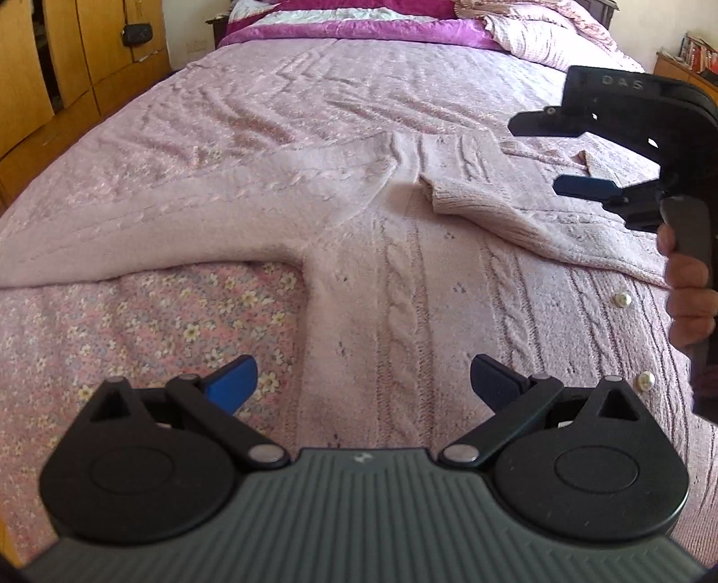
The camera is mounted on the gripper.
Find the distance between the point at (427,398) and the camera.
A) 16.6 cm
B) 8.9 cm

A) 16.6 cm

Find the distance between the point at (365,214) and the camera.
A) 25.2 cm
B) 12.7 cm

A) 25.2 cm

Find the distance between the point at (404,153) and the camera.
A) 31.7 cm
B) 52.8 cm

A) 31.7 cm

